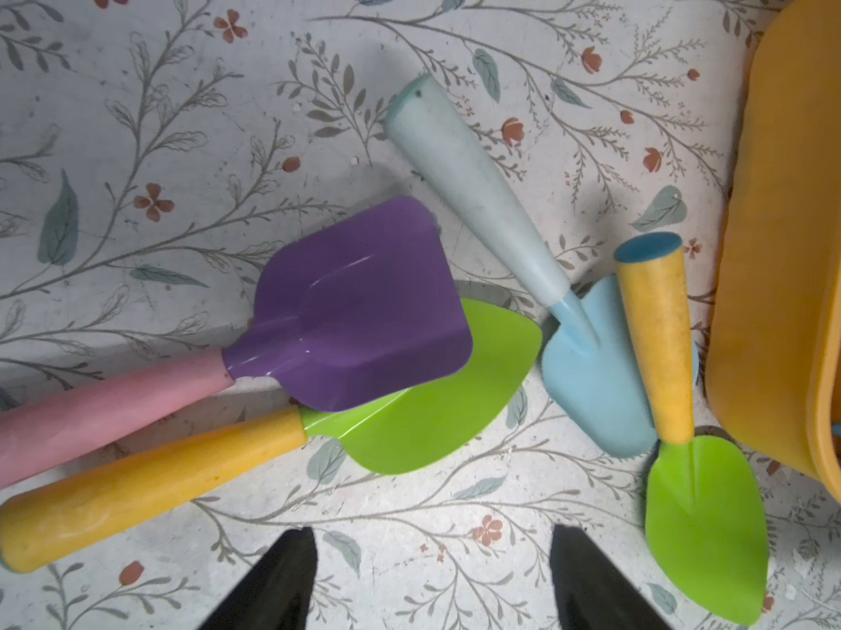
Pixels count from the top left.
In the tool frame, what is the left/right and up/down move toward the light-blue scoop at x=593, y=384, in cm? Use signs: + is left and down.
(-8.6, 2.1)
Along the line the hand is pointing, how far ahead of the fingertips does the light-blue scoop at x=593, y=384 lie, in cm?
9.9
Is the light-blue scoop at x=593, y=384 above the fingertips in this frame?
yes
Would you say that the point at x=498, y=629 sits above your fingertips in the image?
no
